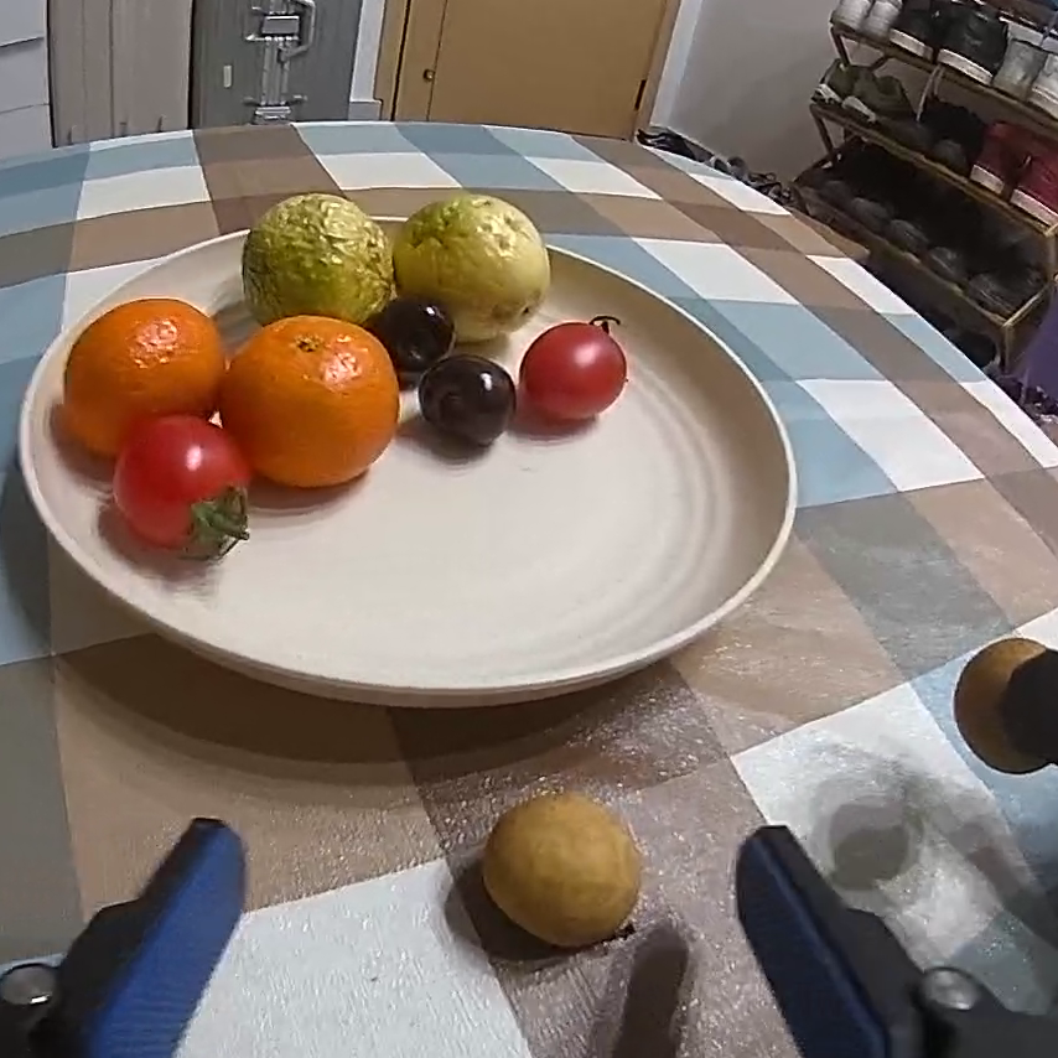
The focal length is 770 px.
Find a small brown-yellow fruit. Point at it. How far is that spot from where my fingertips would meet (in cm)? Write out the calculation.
Where the fingertips would meet: pixel (488, 825), depth ≈ 13.1 cm
Small brown-yellow fruit: pixel (563, 869), depth ≈ 11.4 cm
Forward = object depth − fingertip depth = 11.4 − 13.1 = -1.7 cm
Right of the fingertips ≈ 1.2 cm
Down from the fingertips ≈ 0.3 cm
Straight-line distance = √(forward² + right² + down²) = √((-1.7)² + 1.2² + 0.3²) = 2.1 cm
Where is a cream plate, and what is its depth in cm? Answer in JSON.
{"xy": [631, 592], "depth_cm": 17.3}
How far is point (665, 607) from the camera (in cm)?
16.6
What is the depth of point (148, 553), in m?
0.15
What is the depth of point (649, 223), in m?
0.36
